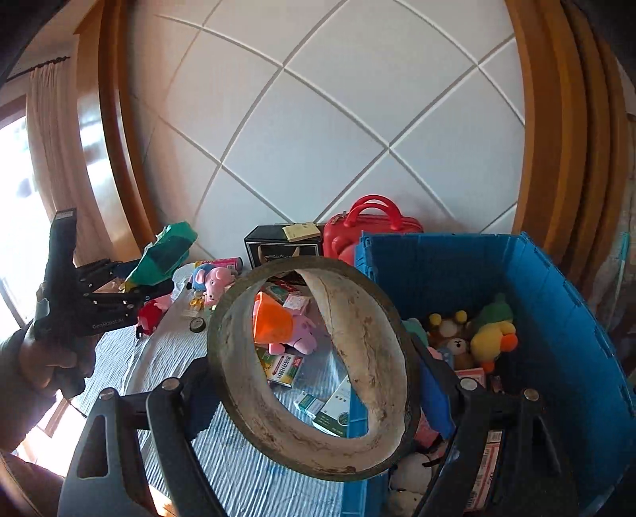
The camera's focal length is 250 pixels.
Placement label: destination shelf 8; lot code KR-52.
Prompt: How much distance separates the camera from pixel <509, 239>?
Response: Close to 45.3 centimetres.

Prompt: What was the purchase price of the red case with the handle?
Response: The photograph cannot show its price.

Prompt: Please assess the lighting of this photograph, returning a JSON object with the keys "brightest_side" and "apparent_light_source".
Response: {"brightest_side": "left", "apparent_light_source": "window"}

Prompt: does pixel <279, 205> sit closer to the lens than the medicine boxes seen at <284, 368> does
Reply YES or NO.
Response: NO

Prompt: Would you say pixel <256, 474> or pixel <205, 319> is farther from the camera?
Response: Pixel <205, 319>, by depth.

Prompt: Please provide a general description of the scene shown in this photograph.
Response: A roll of tape is held by a dark gripper in front of a surface covered with assorted toys and small boxes. A blue crate containing plush toys stands on the right, and a red case with a handle rests near a pale panelled wall. On the left, a second dark gripper operated by a person holds a green item near a bright window.

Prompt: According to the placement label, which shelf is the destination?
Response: Shelf 8.

